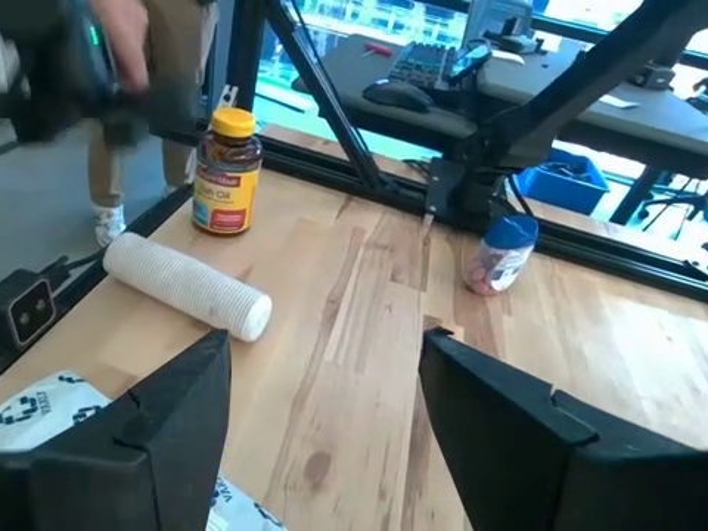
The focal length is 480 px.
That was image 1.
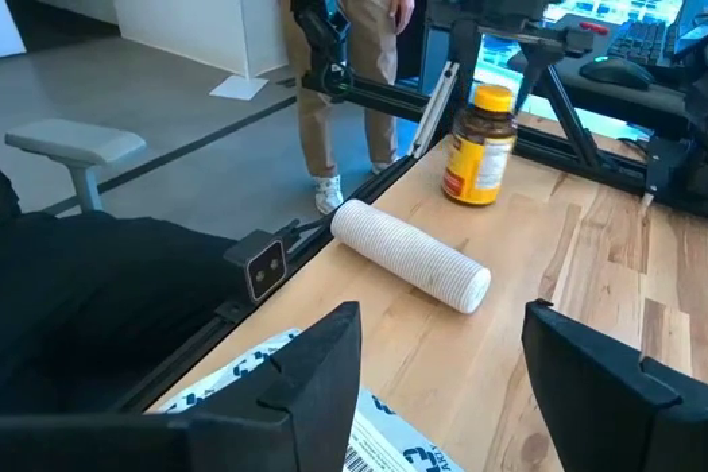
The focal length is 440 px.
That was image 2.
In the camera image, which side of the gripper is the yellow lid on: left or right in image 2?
Right.
